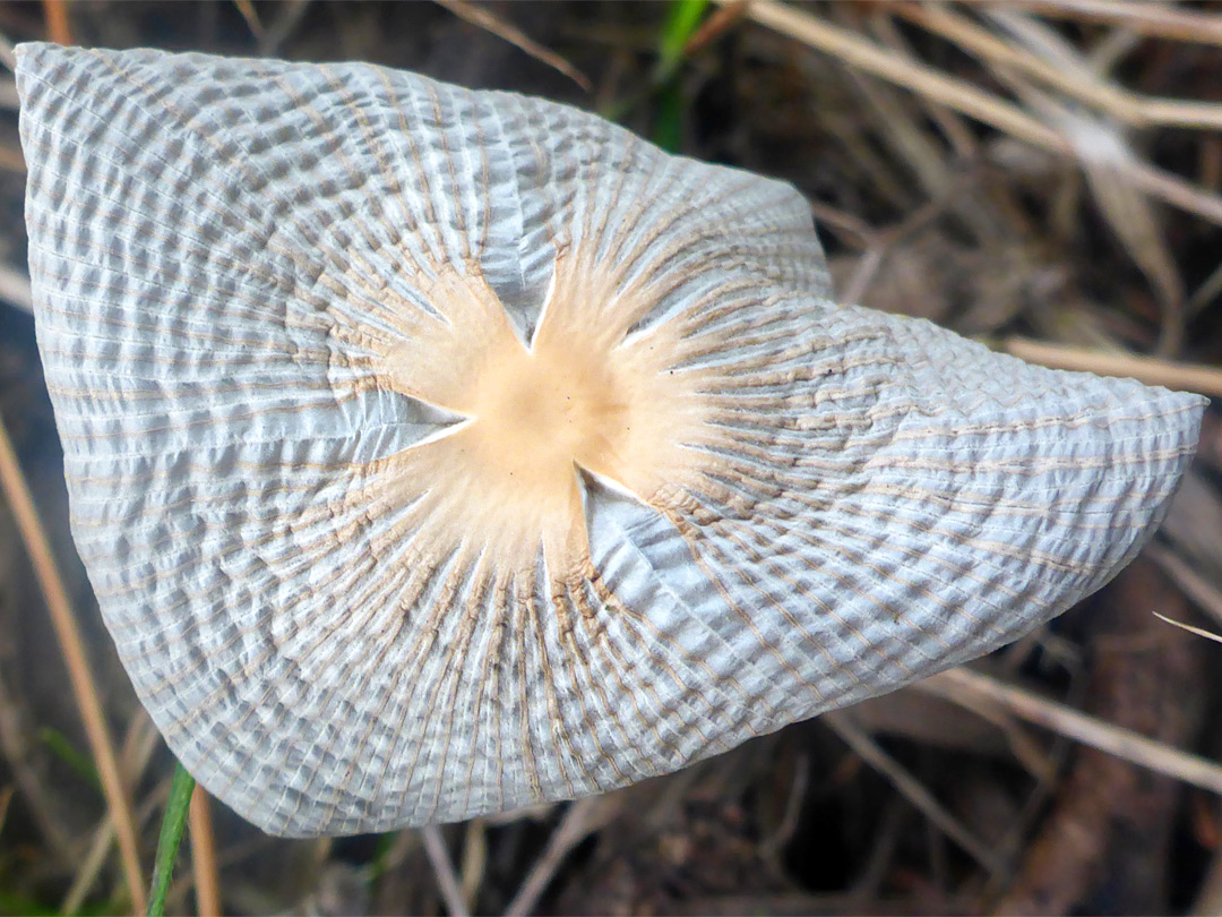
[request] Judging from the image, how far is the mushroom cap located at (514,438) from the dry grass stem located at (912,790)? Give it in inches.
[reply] ~1.0 inches
